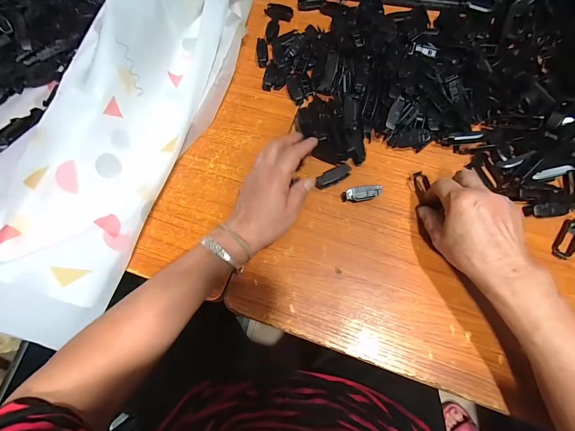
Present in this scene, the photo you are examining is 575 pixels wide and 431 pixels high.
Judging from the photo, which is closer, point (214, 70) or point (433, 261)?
point (433, 261)

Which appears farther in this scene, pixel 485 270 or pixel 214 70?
pixel 214 70

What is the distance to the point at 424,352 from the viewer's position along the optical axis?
0.320m

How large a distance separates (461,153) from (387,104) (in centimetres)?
12.5

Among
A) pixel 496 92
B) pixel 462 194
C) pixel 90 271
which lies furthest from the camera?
pixel 496 92

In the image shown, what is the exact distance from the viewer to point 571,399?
234mm

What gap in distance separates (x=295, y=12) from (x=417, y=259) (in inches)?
17.71

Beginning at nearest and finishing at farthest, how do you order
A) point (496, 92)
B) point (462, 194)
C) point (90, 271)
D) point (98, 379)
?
point (98, 379), point (462, 194), point (90, 271), point (496, 92)

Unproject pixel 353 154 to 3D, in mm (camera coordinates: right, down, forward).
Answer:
(89, -82, 390)

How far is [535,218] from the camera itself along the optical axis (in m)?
0.363

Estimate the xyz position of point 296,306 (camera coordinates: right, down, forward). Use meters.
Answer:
(0.011, 0.107, 0.342)

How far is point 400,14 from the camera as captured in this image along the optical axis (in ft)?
1.545

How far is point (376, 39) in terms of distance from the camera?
0.418 metres

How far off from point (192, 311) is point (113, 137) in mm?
244

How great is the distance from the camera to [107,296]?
34.4cm

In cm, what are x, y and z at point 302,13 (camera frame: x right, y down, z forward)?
(2.6, -34.6, 49.7)

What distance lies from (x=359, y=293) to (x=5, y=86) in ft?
2.011

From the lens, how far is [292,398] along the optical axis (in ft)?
1.200

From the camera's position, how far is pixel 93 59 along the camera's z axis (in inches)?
14.15

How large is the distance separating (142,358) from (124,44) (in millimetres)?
375

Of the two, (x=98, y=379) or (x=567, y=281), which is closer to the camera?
(x=98, y=379)

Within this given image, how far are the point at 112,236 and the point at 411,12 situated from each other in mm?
551

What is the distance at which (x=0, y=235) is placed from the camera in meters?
0.322
